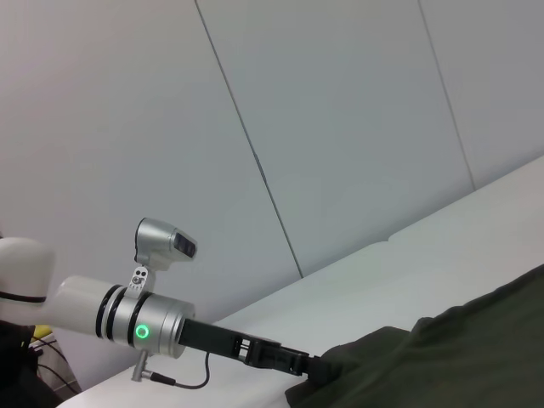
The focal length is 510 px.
pixel <394, 126> depth estimate (metres)	0.945
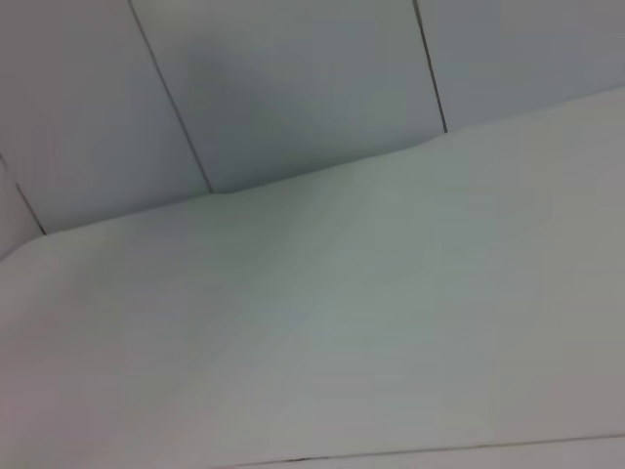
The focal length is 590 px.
pixel <241, 180> depth estimate (metres)	0.944
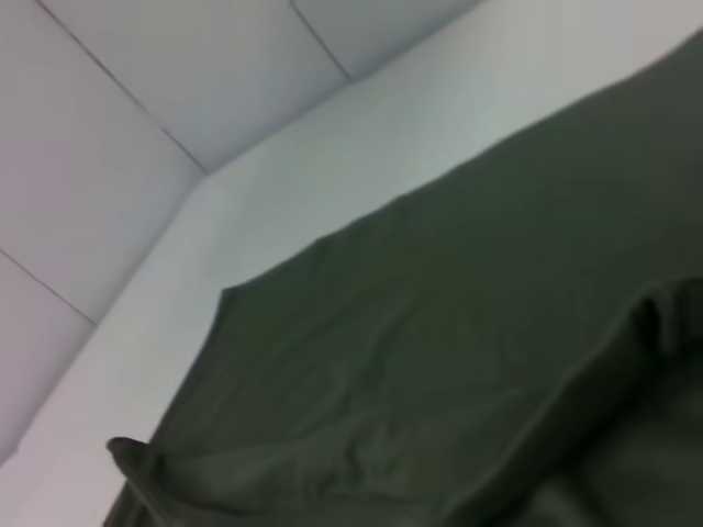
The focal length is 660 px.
pixel <67, 110> depth estimate (metres)	1.090
